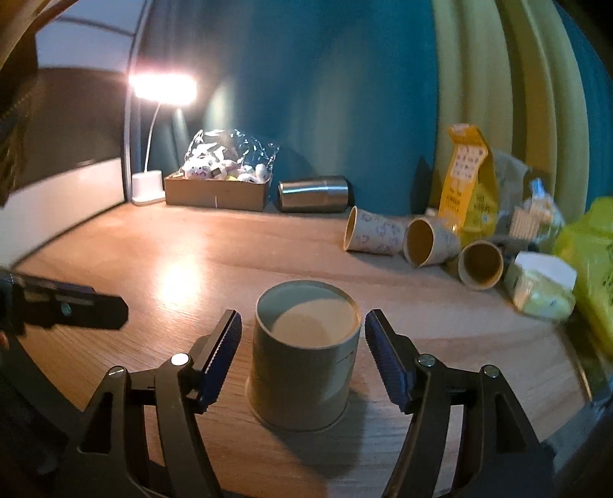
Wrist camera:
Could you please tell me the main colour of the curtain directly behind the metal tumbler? The curtain behind the metal tumbler is blue.
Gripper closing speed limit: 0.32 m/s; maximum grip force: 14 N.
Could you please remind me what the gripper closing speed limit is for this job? The gripper closing speed limit is 0.32 m/s.
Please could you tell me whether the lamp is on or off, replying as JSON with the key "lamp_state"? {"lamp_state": "on"}
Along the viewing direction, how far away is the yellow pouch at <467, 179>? 392 mm
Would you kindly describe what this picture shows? A black two-fingered gripper is positioned around a paper cup on a wooden table, with a lit lamp, a box of small white items, a metal tumbler, more cups and some packets in the background.
